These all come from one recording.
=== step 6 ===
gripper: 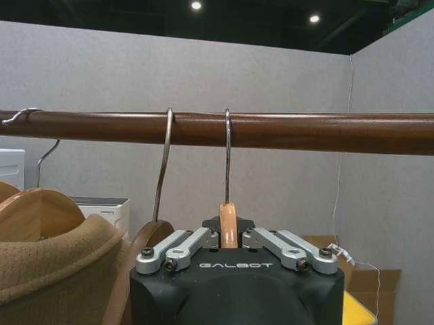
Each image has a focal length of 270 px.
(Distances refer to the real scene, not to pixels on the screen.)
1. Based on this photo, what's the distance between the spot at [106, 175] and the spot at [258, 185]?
About 55.4 centimetres apart.
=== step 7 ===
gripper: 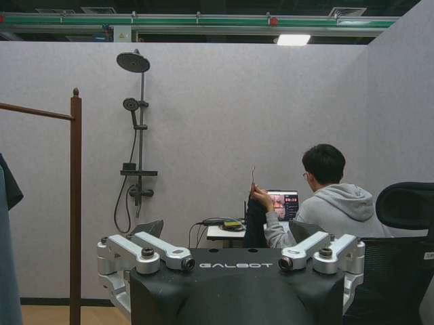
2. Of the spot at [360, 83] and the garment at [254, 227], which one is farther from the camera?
The spot at [360, 83].
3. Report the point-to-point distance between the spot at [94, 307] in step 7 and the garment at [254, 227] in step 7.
It comes to 167.8 centimetres.
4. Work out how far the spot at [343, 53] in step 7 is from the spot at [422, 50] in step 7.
About 63.6 centimetres, straight-line.
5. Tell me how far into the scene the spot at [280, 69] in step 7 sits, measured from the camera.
Its depth is about 213.6 centimetres.
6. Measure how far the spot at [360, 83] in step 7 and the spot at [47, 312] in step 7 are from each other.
Best guess: 306.5 centimetres.
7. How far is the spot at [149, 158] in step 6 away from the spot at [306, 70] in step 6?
Around 68.3 centimetres.
